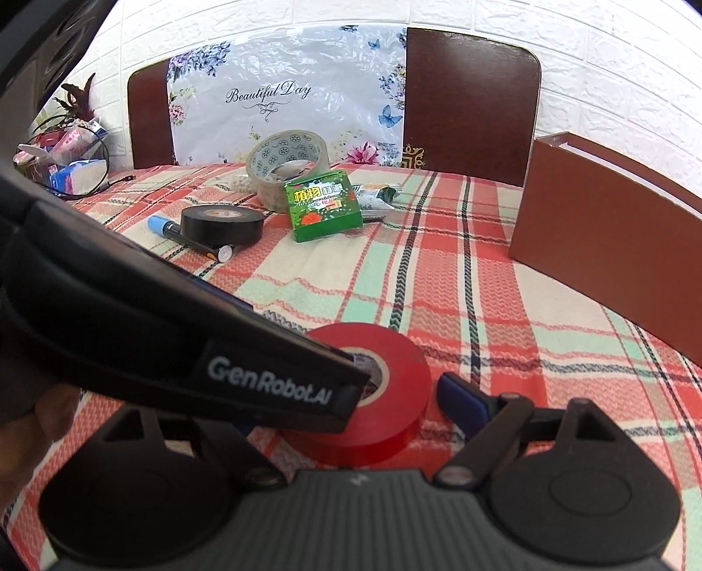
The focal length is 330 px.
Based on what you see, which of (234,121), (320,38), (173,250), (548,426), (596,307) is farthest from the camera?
(234,121)

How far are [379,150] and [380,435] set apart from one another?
0.470m

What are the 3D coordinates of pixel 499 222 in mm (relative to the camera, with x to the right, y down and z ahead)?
(146, -84, 314)

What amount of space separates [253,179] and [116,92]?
64.4 cm

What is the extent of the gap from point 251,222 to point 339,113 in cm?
31.9

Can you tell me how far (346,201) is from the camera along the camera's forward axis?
0.875 ft

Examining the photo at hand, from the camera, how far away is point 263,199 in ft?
1.045

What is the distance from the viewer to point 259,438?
0.123 meters

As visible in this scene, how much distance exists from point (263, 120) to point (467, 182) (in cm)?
35.6

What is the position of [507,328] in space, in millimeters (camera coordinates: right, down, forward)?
(91, 16, 187)

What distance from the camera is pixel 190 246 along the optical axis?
253 millimetres

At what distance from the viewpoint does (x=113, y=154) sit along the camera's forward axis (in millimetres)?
601

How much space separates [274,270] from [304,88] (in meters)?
0.384

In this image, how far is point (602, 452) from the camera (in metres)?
0.053

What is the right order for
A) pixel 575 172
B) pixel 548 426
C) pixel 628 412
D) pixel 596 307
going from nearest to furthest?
pixel 548 426 → pixel 628 412 → pixel 575 172 → pixel 596 307

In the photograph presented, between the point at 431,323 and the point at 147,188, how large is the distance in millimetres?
488

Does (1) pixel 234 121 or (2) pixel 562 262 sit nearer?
(2) pixel 562 262

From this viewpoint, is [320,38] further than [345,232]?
Yes

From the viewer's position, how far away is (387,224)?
0.302 m

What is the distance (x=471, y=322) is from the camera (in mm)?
192

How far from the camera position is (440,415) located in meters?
0.128

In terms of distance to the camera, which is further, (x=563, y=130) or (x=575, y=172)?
(x=563, y=130)

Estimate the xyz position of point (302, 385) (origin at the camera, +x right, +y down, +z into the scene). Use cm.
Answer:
(-1.3, 1.9, 7.3)
